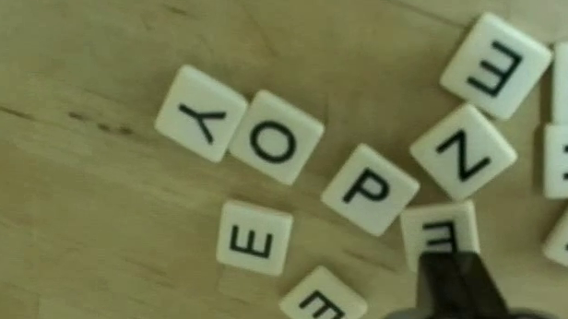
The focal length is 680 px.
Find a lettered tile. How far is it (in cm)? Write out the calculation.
Position in the image: (501, 61)
Opposite edges: (474, 103), (519, 30)
Size in the image = sqrt((519 - 474)**2 + (103 - 30)**2) = 86 px
Physical size ~ 1.8 cm
Depth = focal length * physical size / size in the image = 680 * 1.8 / 86 = 14.2 cm
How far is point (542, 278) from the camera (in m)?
0.18
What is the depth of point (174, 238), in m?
0.19
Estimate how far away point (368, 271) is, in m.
0.19
